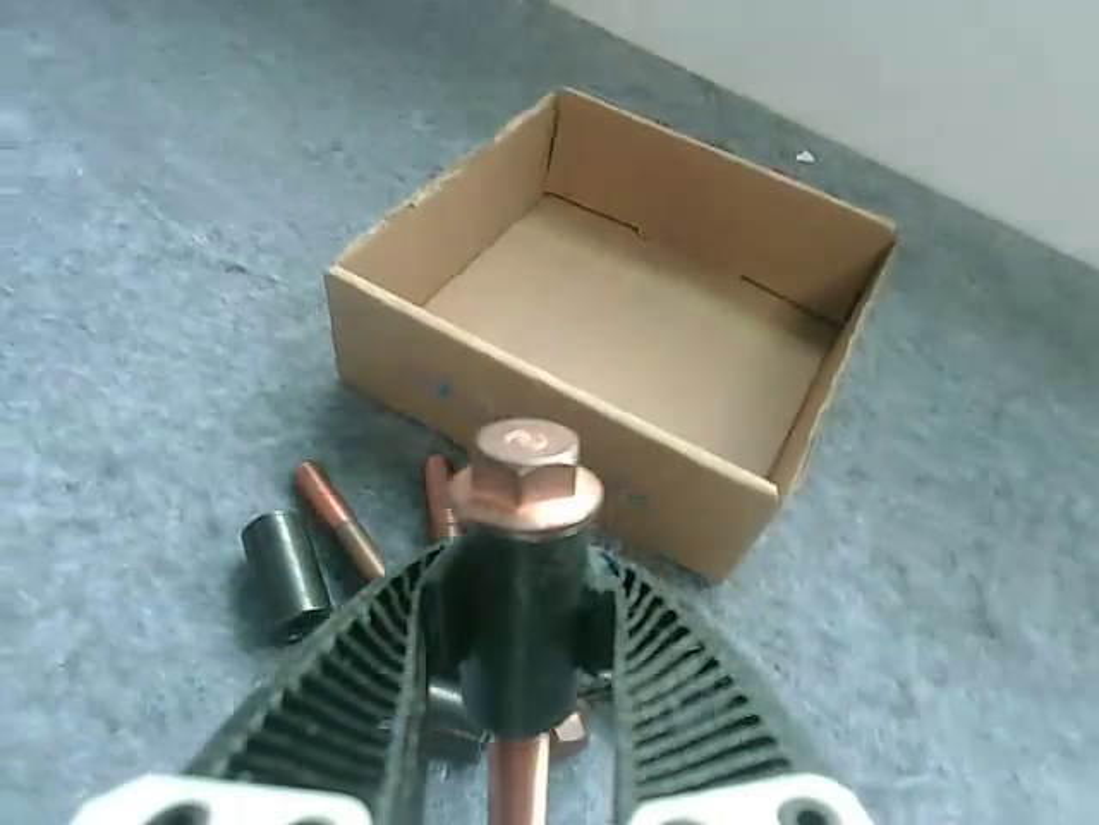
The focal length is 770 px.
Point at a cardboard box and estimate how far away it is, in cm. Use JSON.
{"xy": [608, 275], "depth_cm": 33.5}
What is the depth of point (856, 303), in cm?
32.2
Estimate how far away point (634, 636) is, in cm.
10.1
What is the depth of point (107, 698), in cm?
20.0
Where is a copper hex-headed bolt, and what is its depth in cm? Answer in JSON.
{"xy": [524, 485], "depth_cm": 10.2}
